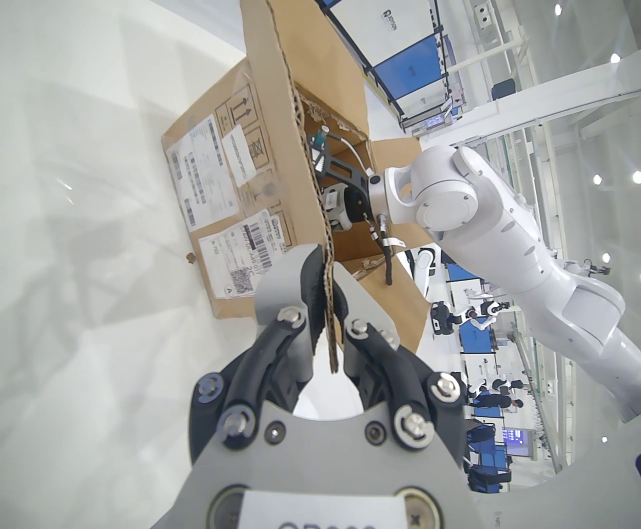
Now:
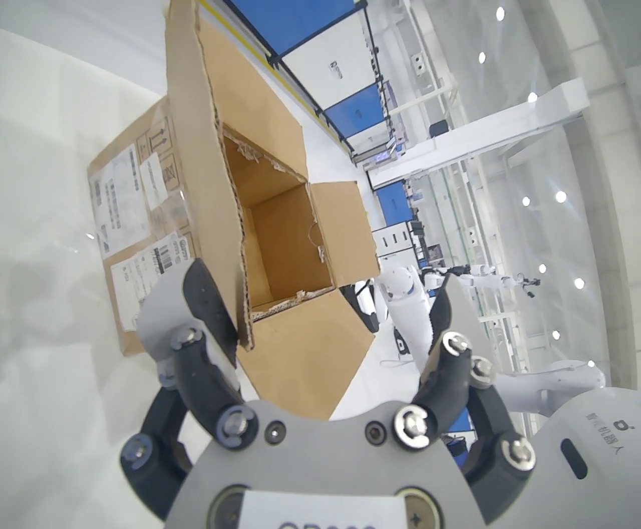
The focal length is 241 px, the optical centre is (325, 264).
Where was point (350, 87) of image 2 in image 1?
[403, 40]
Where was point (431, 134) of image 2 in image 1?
[494, 96]
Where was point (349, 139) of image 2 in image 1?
[399, 101]
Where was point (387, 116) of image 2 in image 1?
[445, 73]
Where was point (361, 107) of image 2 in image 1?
[415, 64]
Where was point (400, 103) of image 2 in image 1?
[459, 60]
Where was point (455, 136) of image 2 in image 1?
[521, 98]
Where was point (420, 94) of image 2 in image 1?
[483, 50]
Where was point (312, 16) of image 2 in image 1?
out of view
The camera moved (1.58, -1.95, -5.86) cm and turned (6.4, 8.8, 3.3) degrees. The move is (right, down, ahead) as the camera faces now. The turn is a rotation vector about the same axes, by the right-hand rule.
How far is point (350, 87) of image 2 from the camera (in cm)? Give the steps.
In image 1: (403, 40)
Lens distortion: too large to triangulate
Depth ≈ 355.3 cm
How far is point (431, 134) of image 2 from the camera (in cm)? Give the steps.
In image 1: (494, 96)
Lens distortion: too large to triangulate
Depth ≈ 662.3 cm
